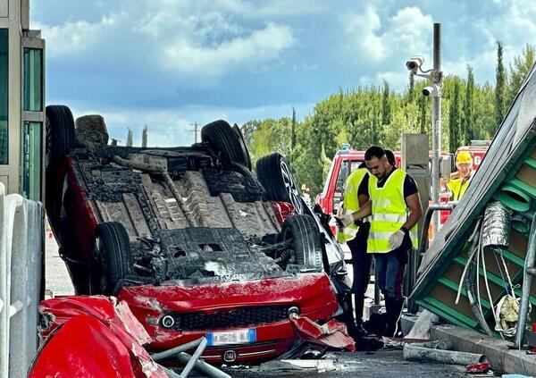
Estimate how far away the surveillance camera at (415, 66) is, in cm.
1895.3
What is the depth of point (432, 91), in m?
19.297
